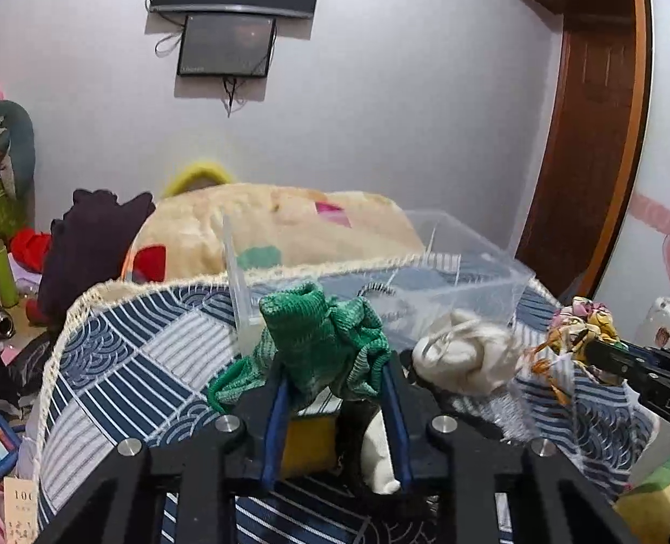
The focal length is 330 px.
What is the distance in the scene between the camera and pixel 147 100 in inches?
45.50

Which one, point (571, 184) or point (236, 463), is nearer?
point (236, 463)

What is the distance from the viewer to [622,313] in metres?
0.969

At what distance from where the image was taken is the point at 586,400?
0.737 ft

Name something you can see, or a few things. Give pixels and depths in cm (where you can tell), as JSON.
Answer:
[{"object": "beige plush cushion", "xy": [278, 226], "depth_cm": 71.0}, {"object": "clear plastic box", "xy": [467, 275]}, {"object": "green knitted cloth", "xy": [321, 340], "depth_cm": 10.3}, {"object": "cream drawstring pouch", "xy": [462, 356], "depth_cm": 20.2}, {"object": "yellow sponge", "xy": [307, 442], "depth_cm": 16.1}]

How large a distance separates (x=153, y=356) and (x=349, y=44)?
1.601 m

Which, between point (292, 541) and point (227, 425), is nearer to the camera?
point (227, 425)

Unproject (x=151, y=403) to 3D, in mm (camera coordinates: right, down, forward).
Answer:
(-136, 96, 204)

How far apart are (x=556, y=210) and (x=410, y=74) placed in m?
1.317

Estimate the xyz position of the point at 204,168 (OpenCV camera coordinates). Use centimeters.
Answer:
(-59.5, -47.1, 138.3)

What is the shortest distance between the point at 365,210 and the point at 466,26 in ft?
4.947

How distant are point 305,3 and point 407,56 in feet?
1.966

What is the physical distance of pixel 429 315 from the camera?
238 mm

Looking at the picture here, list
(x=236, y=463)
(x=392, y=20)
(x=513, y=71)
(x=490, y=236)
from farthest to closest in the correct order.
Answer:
(x=490, y=236) > (x=513, y=71) > (x=392, y=20) > (x=236, y=463)

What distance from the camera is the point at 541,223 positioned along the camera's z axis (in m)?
2.003

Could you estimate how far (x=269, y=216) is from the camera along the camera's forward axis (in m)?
0.732

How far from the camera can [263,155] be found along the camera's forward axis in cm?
147.3

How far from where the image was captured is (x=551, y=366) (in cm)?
23.7
